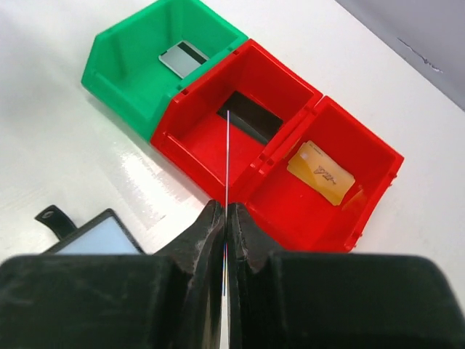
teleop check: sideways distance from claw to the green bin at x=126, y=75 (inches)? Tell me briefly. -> 5.6 in left or so.
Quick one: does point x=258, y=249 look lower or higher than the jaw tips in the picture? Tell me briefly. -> Point x=258, y=249 is lower in the picture.
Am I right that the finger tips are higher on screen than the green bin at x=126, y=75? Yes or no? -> No.
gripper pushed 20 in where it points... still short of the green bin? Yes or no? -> No.
